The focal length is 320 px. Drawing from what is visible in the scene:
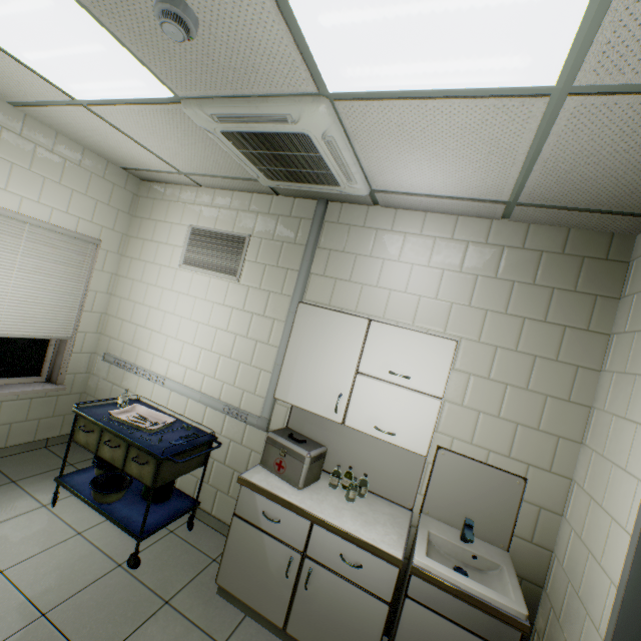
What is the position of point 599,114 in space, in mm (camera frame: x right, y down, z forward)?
(1126, -831, 1294)

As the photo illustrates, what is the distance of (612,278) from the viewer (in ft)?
7.11

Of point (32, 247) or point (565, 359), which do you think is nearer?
point (565, 359)

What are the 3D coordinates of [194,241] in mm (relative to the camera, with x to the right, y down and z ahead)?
(-1380, -863, 3520)

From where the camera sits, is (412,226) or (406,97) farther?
(412,226)

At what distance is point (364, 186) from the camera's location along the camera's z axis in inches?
94.9

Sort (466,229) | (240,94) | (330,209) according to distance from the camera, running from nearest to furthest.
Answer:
(240,94)
(466,229)
(330,209)

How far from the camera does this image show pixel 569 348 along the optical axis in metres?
2.22

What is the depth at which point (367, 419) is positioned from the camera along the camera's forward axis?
226 centimetres

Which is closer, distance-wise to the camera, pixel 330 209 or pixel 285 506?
pixel 285 506

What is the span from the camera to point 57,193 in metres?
3.20

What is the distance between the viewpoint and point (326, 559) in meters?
2.11

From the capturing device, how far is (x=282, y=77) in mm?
1555

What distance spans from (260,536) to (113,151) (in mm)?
3712

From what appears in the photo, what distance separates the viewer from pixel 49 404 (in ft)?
11.8

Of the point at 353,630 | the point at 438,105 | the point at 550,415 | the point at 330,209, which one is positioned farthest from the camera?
the point at 330,209

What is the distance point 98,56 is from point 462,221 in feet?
8.42

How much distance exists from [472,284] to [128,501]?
3.38 metres

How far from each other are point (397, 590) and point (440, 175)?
304cm

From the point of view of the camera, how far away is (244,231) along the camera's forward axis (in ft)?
10.8

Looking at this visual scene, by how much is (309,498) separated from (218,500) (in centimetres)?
132

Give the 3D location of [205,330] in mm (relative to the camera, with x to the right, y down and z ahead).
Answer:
(-1204, 100, 3365)

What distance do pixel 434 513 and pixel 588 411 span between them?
50.8 inches
